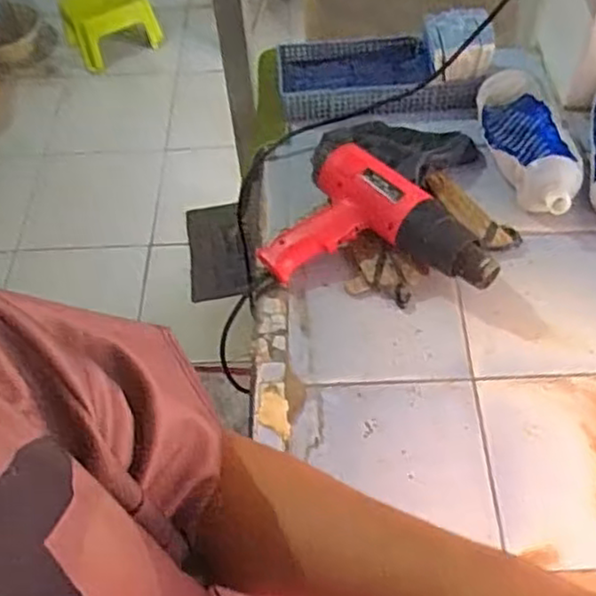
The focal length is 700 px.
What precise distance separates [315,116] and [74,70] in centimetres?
156.7

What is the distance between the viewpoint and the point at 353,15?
1277 millimetres

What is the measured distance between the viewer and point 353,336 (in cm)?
79.1

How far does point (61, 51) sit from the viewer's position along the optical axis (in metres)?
2.282

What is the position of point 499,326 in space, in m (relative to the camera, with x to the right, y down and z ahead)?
(0.230, 0.032, 0.798)

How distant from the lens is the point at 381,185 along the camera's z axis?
796 millimetres

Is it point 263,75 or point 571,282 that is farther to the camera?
point 263,75

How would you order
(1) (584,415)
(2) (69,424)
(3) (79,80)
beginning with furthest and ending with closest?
(3) (79,80), (1) (584,415), (2) (69,424)

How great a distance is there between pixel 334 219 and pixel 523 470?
0.346m

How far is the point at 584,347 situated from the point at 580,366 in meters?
0.025

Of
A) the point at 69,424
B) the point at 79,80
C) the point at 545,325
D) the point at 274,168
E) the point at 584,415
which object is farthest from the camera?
the point at 79,80

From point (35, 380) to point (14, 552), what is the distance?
2.68 inches

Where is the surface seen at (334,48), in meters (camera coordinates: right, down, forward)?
(0.053, -0.364, 1.021)

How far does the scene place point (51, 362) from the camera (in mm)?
281

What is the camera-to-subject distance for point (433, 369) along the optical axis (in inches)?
30.05

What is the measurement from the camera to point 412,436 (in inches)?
28.35

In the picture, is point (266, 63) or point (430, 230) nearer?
point (430, 230)

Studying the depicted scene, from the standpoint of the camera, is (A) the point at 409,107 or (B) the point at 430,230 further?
(A) the point at 409,107

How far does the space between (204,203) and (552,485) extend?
1557mm

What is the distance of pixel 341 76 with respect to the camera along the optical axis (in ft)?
3.386

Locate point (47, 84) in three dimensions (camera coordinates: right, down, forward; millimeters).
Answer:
(-808, -688, 2265)

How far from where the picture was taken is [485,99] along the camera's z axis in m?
0.957

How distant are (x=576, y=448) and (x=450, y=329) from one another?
181mm
